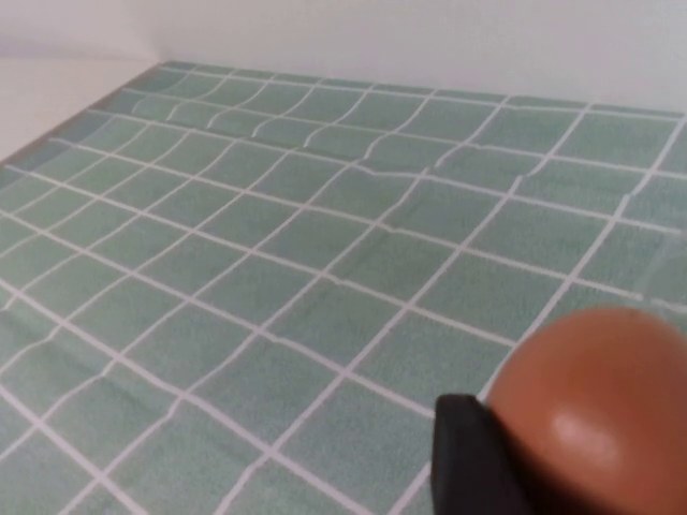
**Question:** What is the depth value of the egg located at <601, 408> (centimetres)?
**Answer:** Its depth is about 9.9 centimetres.

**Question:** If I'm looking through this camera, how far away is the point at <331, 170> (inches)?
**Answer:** I'd estimate 14.2 inches.

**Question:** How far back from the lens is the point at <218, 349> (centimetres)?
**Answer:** That's 26.7 centimetres.

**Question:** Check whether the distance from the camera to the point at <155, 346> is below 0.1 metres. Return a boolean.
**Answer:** False

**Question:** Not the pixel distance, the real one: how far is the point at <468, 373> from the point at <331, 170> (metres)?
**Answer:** Straight line: 0.171 metres.

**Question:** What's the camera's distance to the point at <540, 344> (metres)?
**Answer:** I'd say 0.114 metres.

